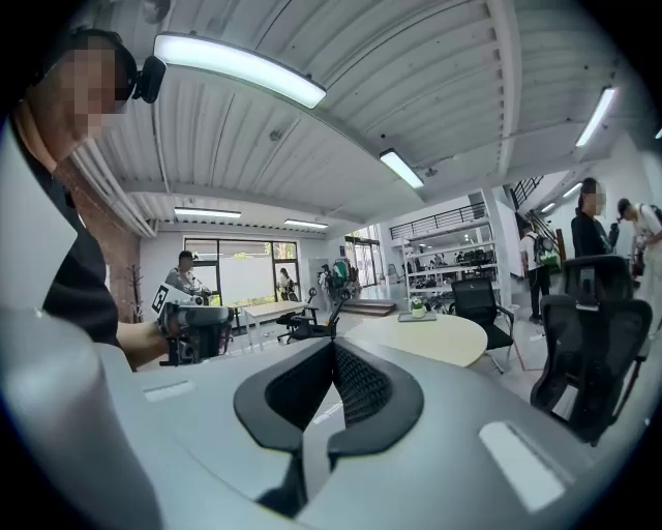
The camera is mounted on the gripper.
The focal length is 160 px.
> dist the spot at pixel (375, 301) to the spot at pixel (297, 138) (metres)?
4.490
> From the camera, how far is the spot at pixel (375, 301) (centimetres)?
465.3
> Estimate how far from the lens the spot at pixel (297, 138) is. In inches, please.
62.1
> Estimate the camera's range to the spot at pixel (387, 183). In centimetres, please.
285.7
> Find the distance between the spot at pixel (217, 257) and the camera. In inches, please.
150.1
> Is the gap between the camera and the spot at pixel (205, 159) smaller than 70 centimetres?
No.
